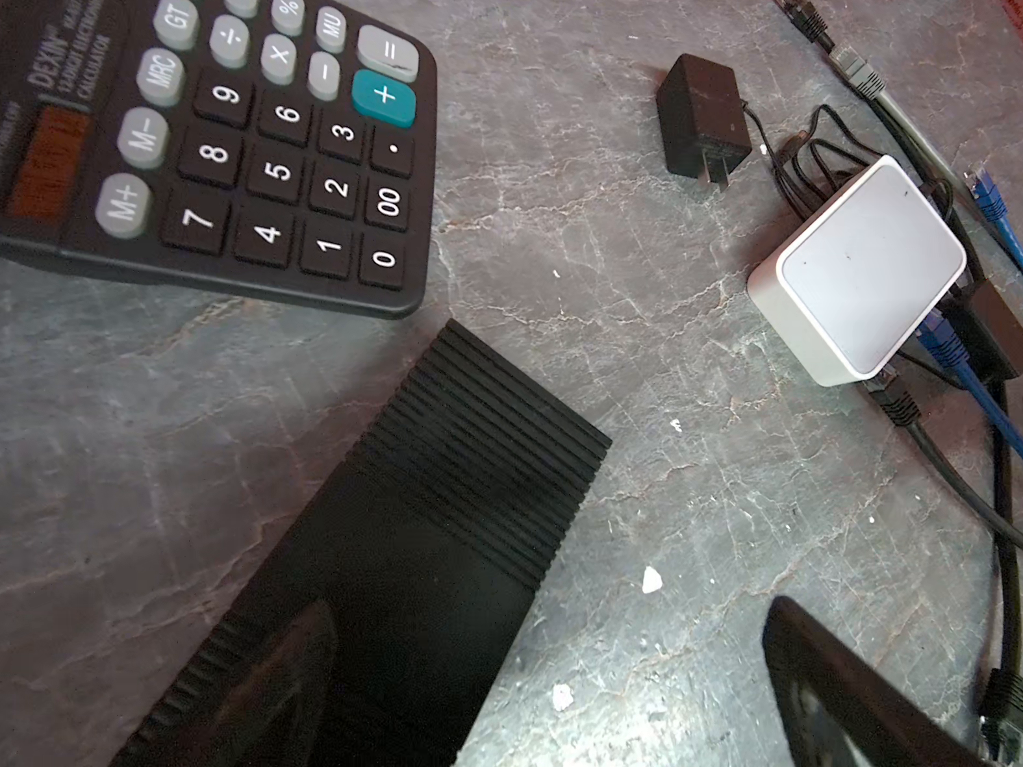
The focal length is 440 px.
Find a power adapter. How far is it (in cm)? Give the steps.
Pixel: (706, 138)
Edges: (661, 128), (743, 114)
Apparent size = sqrt((743 - 661)**2 + (128 - 114)**2) = 83 px
Physical size ~ 4.1 cm
Distance = focal length * physical size / apparent size = 440 * 4.1 / 83 = 21.7 cm
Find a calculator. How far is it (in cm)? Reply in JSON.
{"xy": [195, 138], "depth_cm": 13.2}
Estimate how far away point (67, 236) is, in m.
0.113
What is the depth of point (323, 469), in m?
0.140
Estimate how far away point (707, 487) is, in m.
0.186
